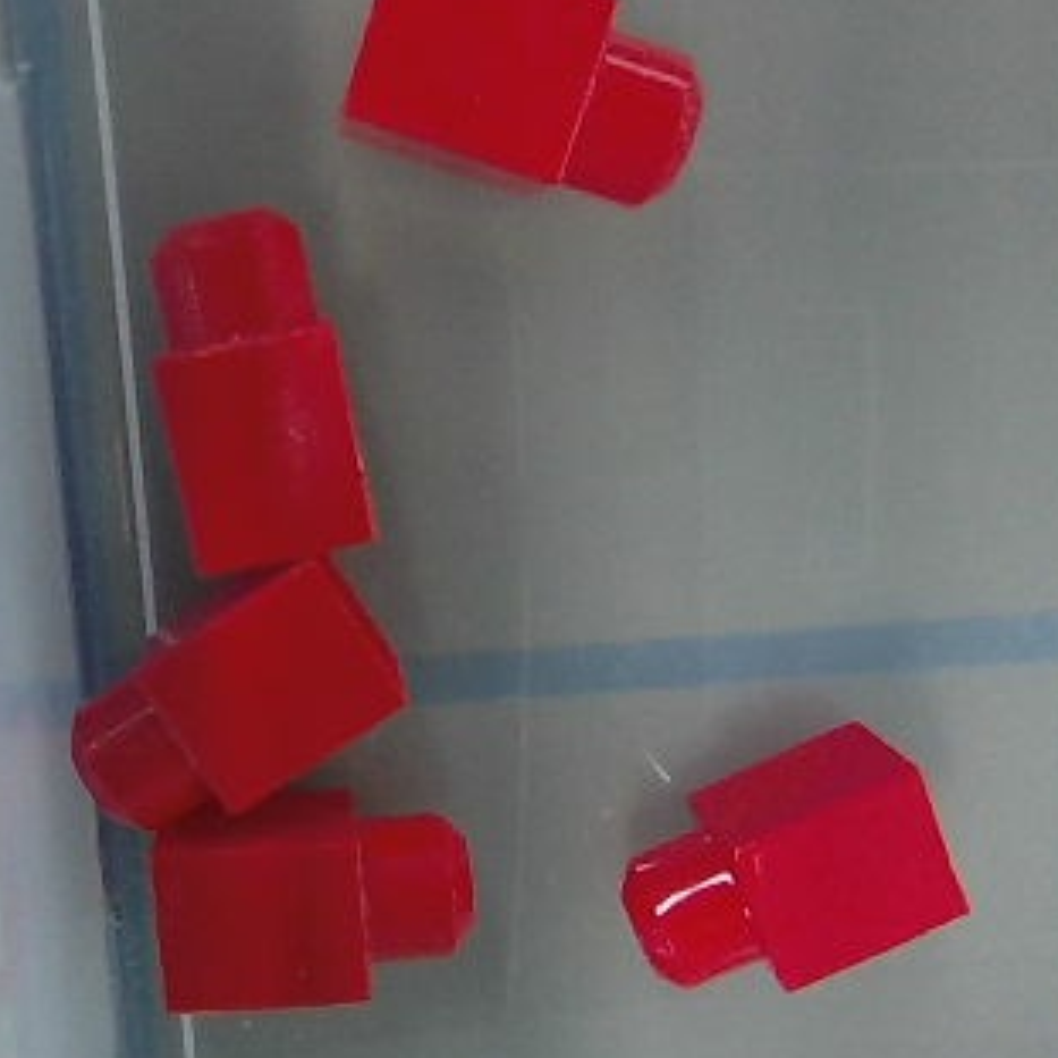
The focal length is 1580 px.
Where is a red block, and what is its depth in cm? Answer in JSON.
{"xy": [807, 872], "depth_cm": 28.7}
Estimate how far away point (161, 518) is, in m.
0.297
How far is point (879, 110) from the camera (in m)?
0.295
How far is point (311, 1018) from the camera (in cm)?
32.2
